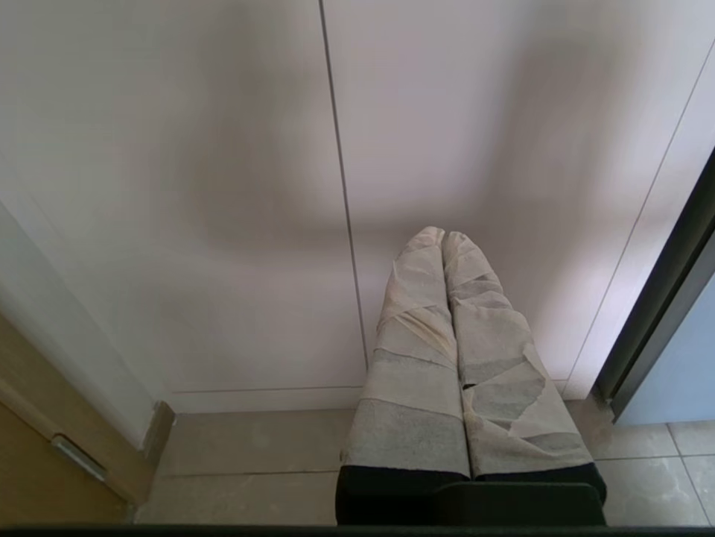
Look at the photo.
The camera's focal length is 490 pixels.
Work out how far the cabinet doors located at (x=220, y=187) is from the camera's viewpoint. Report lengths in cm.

about 71.3 cm

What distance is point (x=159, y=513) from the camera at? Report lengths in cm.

about 109.7 cm

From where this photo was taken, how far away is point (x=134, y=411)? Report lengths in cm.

about 107.6 cm

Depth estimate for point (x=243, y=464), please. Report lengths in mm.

about 1151 mm

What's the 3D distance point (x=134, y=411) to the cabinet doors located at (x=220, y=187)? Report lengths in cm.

about 62.5 cm

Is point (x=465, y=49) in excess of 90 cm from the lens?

no

